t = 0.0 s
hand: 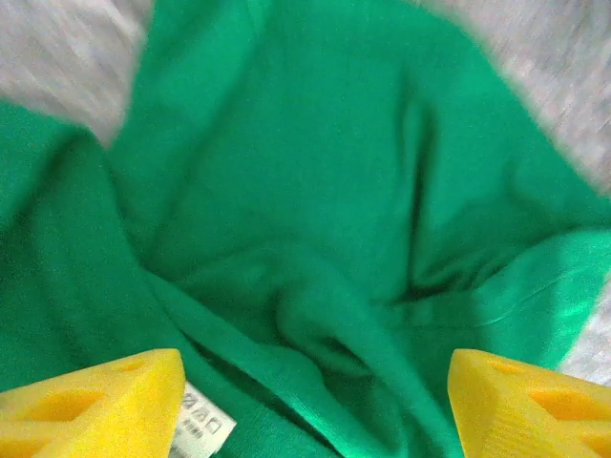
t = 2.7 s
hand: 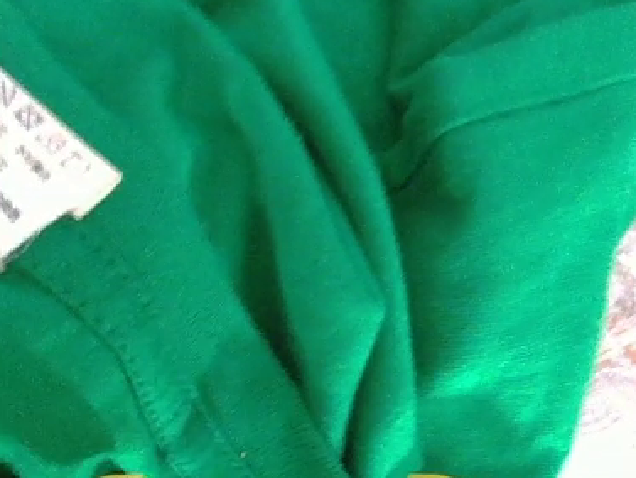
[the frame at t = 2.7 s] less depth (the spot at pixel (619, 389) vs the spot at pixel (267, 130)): the spot at pixel (267, 130)
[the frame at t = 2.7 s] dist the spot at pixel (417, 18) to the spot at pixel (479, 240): 61mm
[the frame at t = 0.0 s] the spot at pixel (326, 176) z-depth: 154mm
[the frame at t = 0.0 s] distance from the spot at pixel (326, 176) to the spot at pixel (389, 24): 72mm
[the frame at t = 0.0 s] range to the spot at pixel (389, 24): 159mm
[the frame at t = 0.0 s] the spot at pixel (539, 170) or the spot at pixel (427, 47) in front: the spot at pixel (427, 47)
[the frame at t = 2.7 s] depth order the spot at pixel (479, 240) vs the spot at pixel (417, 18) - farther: the spot at pixel (417, 18)
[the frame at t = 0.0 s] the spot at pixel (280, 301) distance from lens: 146mm
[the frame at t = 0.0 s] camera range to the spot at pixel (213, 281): 140mm
